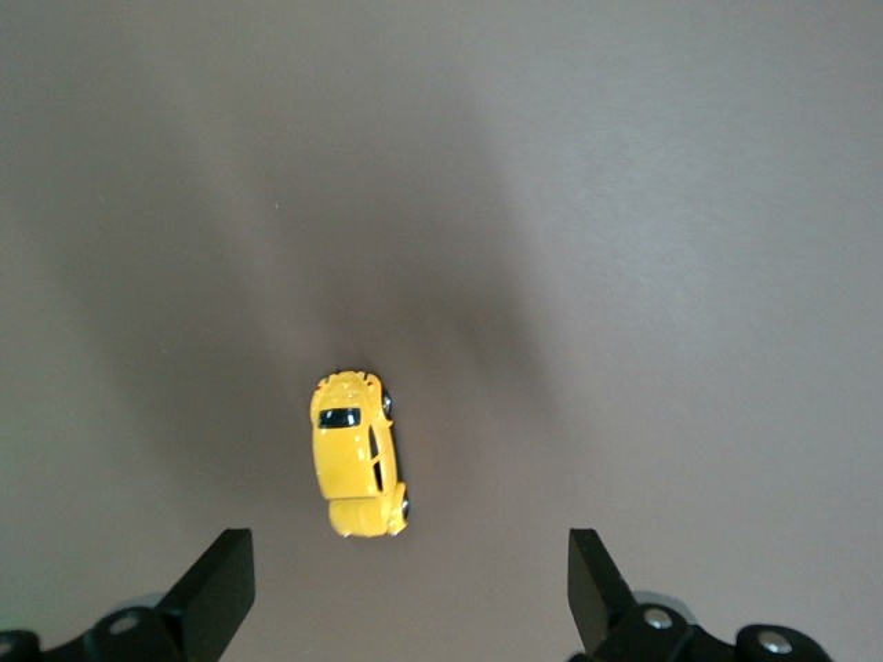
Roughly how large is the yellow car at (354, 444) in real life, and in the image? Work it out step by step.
Physical size ≈ 10.2 cm
Opposite edges: (341, 371), (371, 535)
Apparent size = sqrt((371 - 341)^2 + (535 - 371)^2) = 167 px
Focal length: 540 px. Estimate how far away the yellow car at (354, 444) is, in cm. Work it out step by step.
Distance from the camera = focal length * physical size / apparent size = 540 * 10.2 / 167 = 33.0 cm
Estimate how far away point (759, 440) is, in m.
0.30
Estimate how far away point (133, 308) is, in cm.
34.5
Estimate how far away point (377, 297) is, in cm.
31.7
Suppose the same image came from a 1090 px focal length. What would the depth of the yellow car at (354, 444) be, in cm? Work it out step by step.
Distance from the camera = focal length * physical size / apparent size = 1090 * 10.2 / 167 = 66.6 cm
